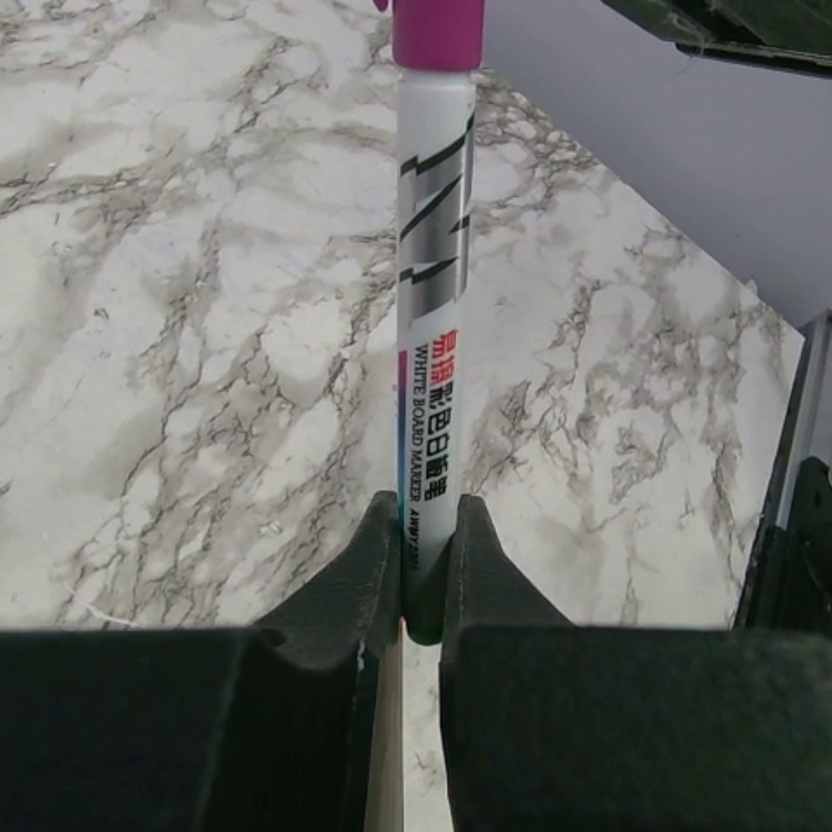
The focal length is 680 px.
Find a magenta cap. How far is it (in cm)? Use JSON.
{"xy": [435, 33], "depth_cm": 7.9}
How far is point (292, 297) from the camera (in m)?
0.42
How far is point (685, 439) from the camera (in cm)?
52.2
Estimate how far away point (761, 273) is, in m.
0.71
